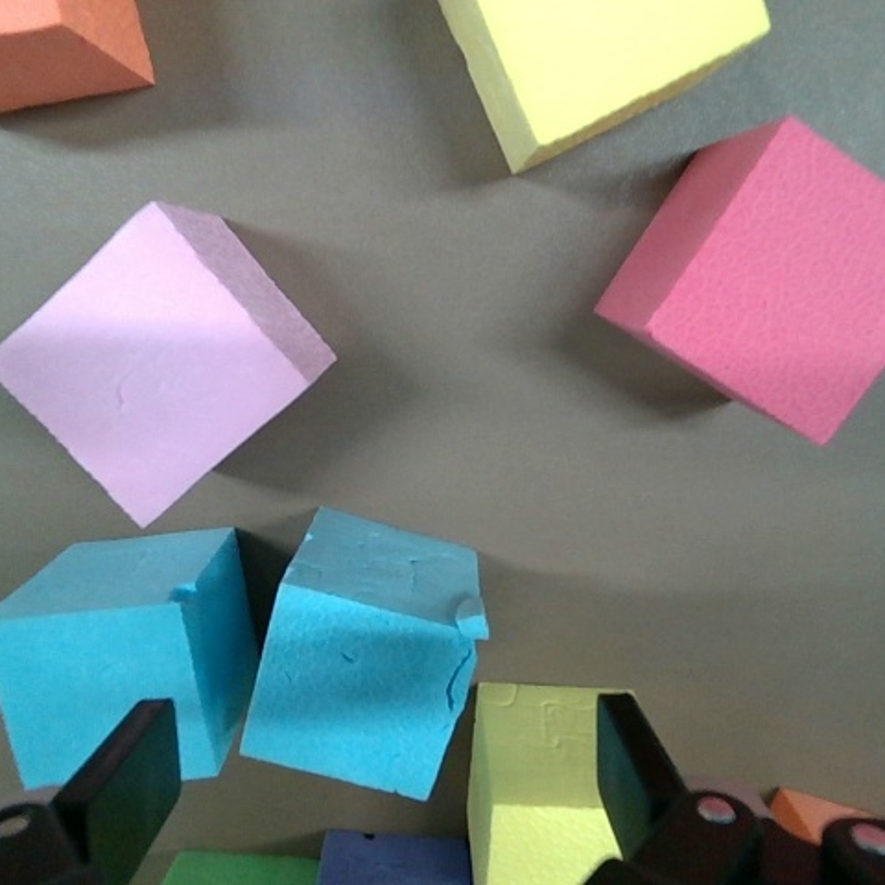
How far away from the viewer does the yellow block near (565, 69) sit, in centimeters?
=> 16.4 centimeters, roughly.
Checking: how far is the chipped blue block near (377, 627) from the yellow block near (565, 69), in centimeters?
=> Estimated: 15.0 centimeters.
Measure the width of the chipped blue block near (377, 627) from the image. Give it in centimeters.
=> 5.9 centimeters wide.
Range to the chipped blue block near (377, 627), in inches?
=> 7.9 inches from the camera.
